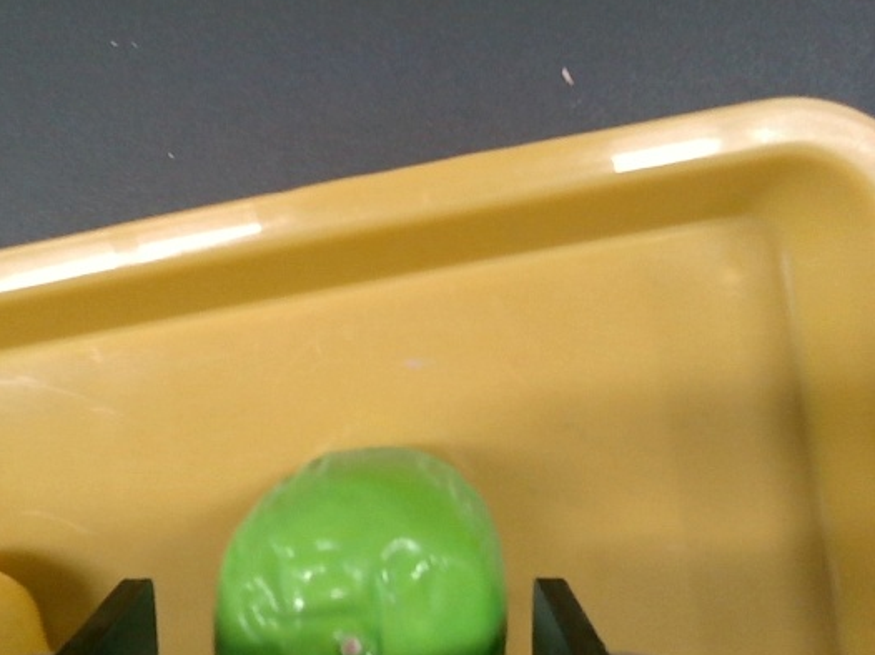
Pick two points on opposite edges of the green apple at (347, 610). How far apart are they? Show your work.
Actual size ≈ 6.2 cm
Edges: (215, 610), (506, 610)
Size in pixels = 506 - 215 = 291 px
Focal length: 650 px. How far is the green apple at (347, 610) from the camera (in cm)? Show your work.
Distance = focal length · actual size / size in pixels = 650 · 6.2 / 291 = 13.8 cm
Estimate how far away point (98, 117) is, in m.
0.199
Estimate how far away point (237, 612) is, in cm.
13.3
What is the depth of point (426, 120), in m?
0.192
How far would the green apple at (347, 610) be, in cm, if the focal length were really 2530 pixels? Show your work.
Distance = focal length · actual size / size in pixels = 2530 · 6.2 / 291 = 53.9 cm
